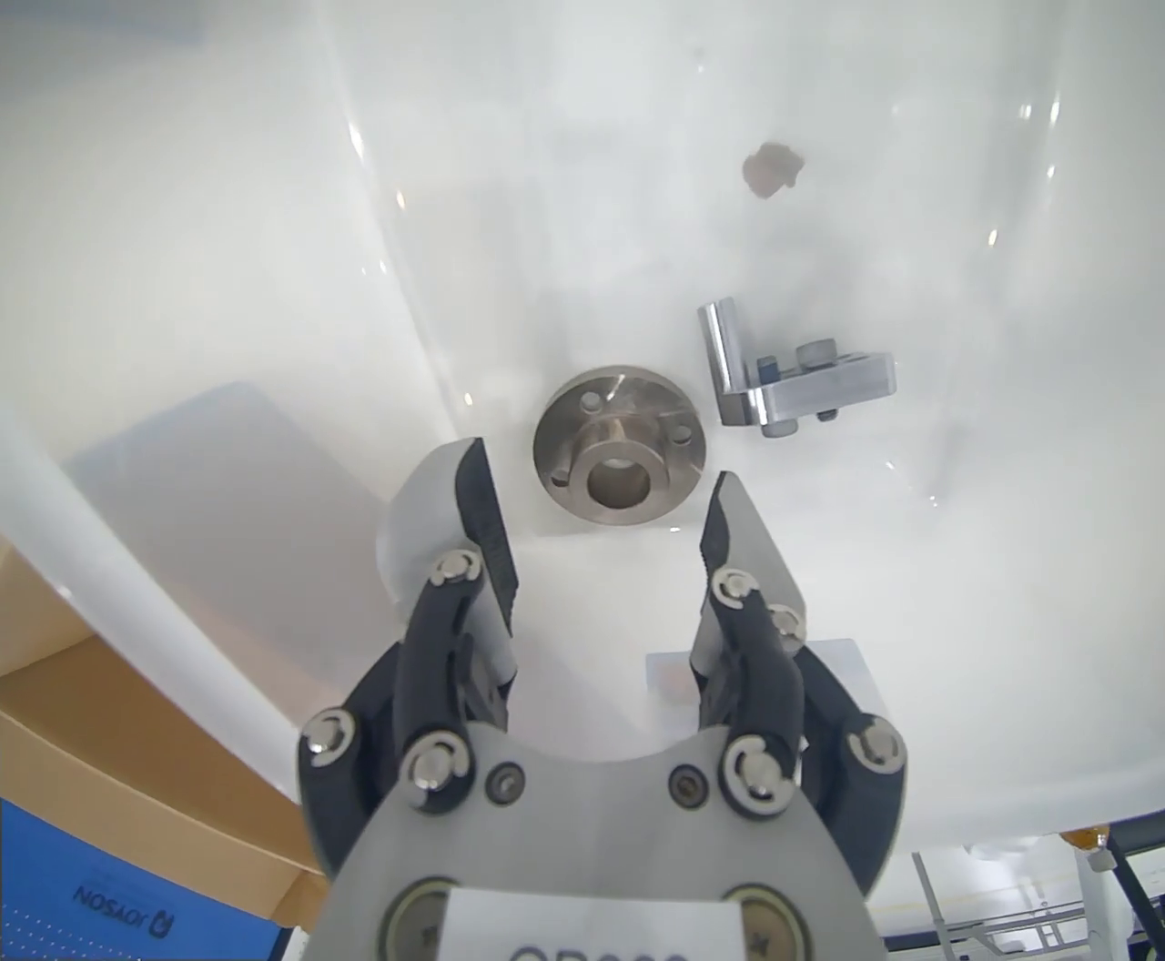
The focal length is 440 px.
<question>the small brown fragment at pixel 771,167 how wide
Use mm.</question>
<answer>12 millimeters</answer>
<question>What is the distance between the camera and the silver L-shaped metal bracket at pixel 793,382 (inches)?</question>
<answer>4.4 inches</answer>
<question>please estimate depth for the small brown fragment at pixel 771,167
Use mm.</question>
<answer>99 millimeters</answer>
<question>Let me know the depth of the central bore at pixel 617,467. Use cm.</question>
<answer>13.5 centimeters</answer>
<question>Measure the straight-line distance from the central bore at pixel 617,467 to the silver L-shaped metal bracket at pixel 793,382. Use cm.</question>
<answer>5.4 centimeters</answer>
